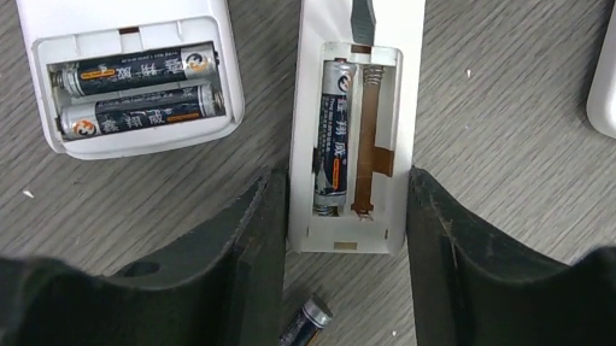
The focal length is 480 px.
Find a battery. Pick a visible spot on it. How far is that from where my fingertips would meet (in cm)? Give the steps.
Where the fingertips would meet: pixel (347, 181), depth ≈ 14.9 cm
Battery: pixel (186, 63), depth ≈ 13.4 cm
Ahead = object depth - fingertip depth = 13.4 - 14.9 = -1.5 cm
Right of the fingertips ≈ -4.5 cm
Down from the fingertips ≈ -3.5 cm
Total distance = sqrt(ahead^2 + right^2 + down^2) = sqrt((-1.5)^2 + (-4.5)^2 + (-3.5)^2) = 5.9 cm
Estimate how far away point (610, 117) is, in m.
0.156
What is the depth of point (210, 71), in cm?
13.6
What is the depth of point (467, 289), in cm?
6.6
